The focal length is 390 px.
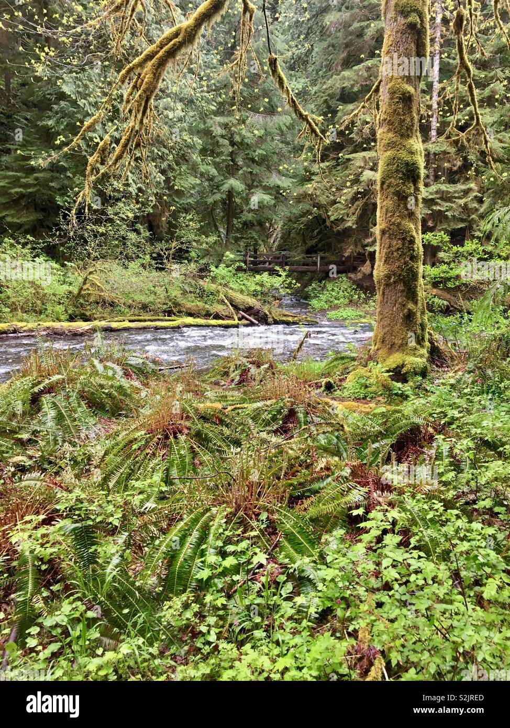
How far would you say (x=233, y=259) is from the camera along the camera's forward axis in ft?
68.6

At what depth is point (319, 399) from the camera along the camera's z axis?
449 centimetres

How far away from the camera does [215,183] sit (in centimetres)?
2102

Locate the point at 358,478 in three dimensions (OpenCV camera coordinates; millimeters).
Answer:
(794, 882, 3020)

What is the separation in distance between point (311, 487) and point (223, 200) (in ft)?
71.4

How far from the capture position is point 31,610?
2.04 meters

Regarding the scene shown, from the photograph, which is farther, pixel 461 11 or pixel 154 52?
pixel 461 11

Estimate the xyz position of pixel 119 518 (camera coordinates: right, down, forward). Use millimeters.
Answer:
(-954, 1086, 2762)

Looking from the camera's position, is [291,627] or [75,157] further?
[75,157]

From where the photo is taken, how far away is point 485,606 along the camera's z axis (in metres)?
1.87

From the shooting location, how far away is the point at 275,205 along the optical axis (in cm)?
2212

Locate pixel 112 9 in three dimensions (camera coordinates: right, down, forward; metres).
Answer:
(-1.98, -4.92, 5.45)

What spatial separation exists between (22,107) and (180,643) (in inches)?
821

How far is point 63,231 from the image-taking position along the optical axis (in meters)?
15.9

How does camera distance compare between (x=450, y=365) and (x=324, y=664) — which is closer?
(x=324, y=664)

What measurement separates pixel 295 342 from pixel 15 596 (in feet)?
30.5

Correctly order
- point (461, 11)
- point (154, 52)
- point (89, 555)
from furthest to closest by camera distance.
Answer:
point (461, 11) → point (154, 52) → point (89, 555)

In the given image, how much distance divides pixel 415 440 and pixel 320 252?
20958 mm

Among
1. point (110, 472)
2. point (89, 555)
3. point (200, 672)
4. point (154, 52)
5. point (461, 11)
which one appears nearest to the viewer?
point (200, 672)

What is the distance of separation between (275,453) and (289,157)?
23.4m

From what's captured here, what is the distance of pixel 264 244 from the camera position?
25.5 meters

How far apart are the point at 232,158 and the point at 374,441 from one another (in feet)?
69.4

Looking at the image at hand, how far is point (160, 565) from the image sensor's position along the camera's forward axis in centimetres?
238
